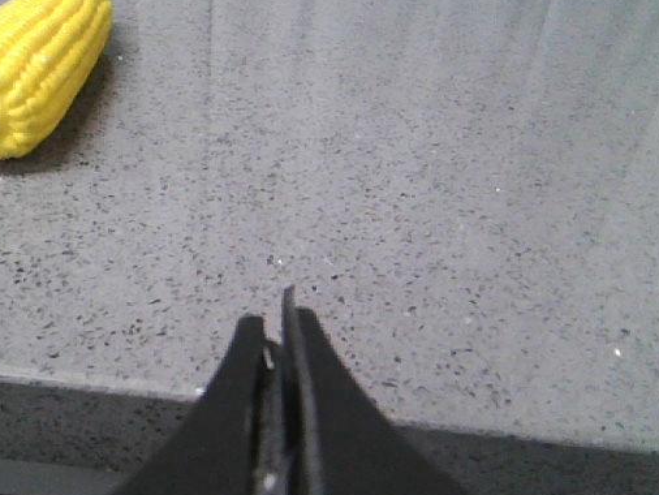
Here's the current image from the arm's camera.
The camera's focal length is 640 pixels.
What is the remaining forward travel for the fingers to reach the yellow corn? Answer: Projected onto the approach axis, the distance from the fingertips to the yellow corn comes to 0.147 meters.
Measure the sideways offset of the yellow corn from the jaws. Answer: The side offset from the fingertips to the yellow corn works out to 0.106 meters to the left.
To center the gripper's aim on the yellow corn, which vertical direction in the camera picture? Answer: Per the wrist feed, pointing the jaws at the yellow corn needs a move up.
